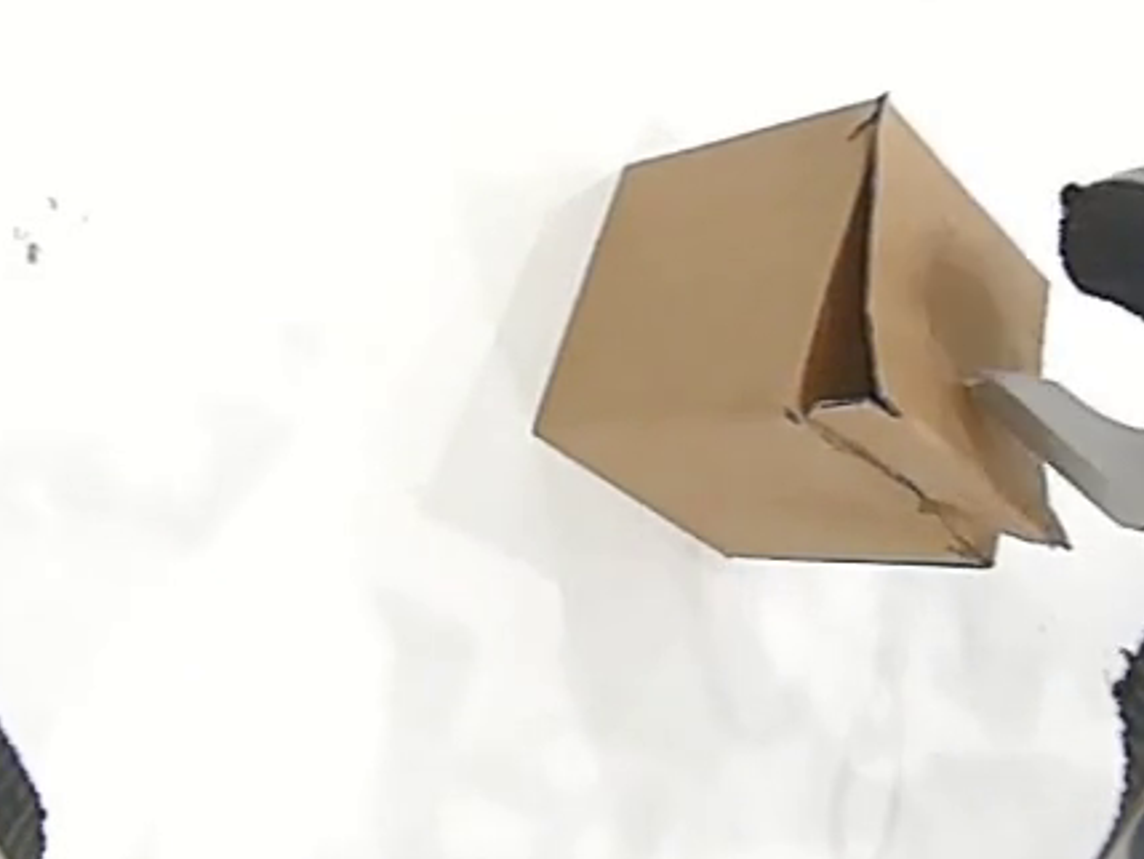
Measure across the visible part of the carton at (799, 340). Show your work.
Actual size ≈ 11.8 cm
Endpoints: (559, 356), (1043, 325)
Size in pixels = √((1043 − 559)² + (356 − 325)²) = 485 px
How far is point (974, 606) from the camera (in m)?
0.447
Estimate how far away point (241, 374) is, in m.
0.265
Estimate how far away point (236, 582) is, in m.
0.263
